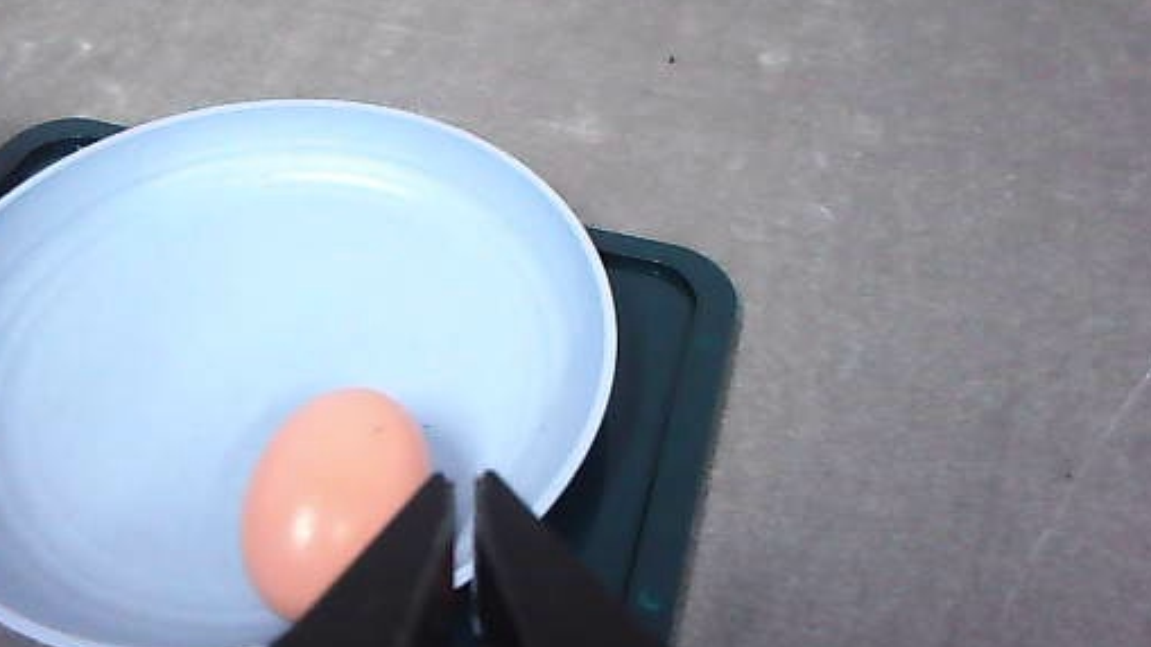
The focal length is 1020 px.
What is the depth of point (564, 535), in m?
0.270
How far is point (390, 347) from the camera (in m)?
0.312
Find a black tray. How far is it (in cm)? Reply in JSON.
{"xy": [625, 514], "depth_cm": 27.2}
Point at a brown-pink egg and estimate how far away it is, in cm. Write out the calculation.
Pixel: (347, 458)
Opposite edges: (247, 570), (400, 402)
Span in pixels = √((400 - 247)² + (570 - 402)²) = 227 px
Real span ≈ 5.2 cm
Distance from the camera = focal length × real span / span in pixels = 1020 × 5.2 / 227 = 23.4 cm
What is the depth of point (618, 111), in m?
0.401
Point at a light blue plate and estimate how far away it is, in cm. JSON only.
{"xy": [96, 363], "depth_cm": 30.8}
